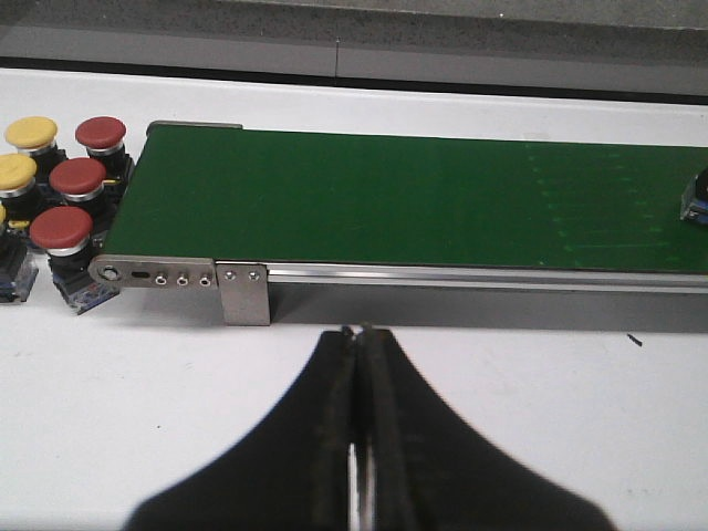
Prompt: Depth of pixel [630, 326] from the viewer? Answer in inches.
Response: 17.0 inches

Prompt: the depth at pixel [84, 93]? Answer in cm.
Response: 60.4 centimetres

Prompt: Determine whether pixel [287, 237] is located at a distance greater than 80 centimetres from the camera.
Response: no

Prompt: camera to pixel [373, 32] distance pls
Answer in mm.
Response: 606 millimetres

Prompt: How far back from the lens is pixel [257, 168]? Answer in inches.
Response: 16.9 inches

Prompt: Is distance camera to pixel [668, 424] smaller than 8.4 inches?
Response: no

